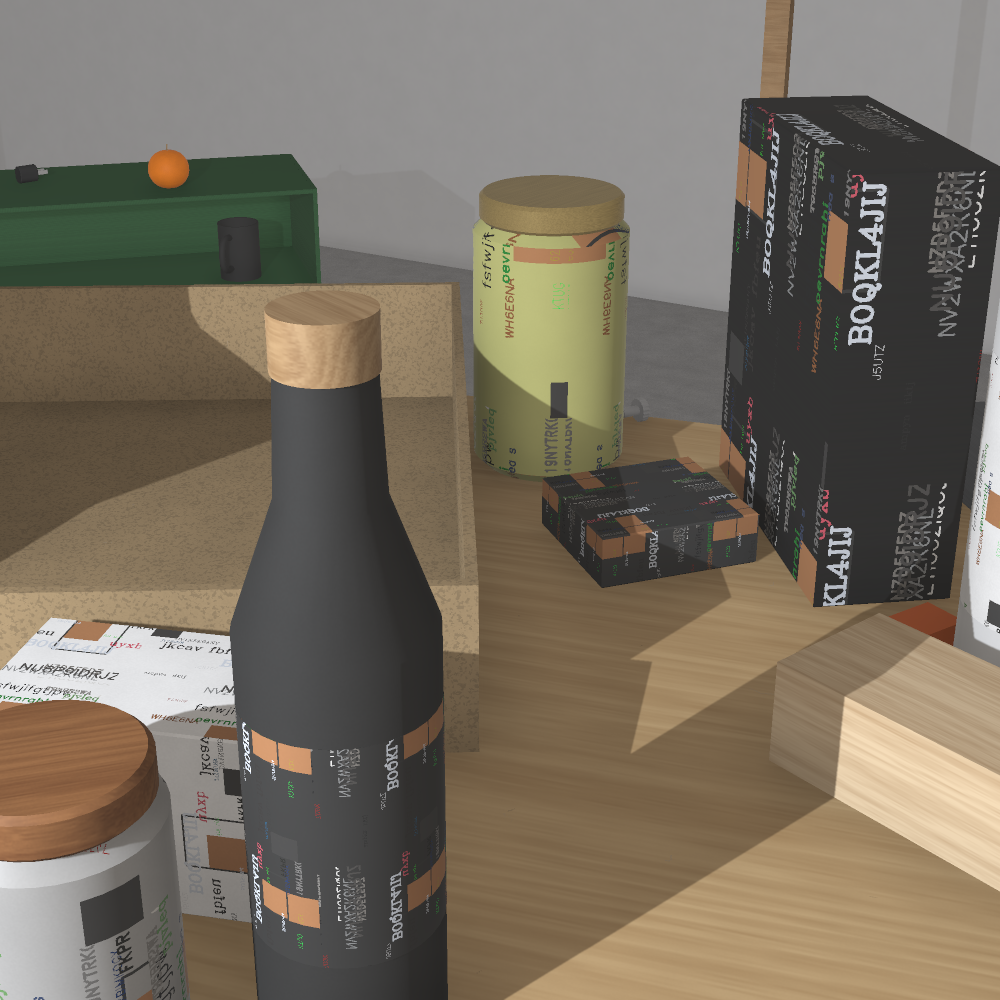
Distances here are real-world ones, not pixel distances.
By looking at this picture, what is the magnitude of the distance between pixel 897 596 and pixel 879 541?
32mm

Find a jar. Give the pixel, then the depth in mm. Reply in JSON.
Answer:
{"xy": [549, 325], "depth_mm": 849}

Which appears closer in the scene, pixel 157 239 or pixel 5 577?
pixel 5 577

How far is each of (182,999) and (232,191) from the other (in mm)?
2236

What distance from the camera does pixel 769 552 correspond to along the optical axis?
2.667 feet

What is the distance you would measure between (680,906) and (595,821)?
0.056 m

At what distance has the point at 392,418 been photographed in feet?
3.187

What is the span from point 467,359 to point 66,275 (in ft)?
4.294

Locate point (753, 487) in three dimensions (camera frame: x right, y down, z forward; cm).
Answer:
(13.3, -0.7, 84.6)

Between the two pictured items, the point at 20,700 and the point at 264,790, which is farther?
the point at 20,700

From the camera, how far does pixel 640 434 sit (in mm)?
957

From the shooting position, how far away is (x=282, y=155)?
9.335 feet

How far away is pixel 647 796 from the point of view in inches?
24.39

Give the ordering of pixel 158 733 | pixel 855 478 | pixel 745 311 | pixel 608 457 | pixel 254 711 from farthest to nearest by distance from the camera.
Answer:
1. pixel 608 457
2. pixel 745 311
3. pixel 855 478
4. pixel 158 733
5. pixel 254 711

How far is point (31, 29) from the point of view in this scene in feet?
16.594

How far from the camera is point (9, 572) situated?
2.574 feet

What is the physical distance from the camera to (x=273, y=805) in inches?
17.88

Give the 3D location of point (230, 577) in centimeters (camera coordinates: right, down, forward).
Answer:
(-13.0, 3.7, 78.0)
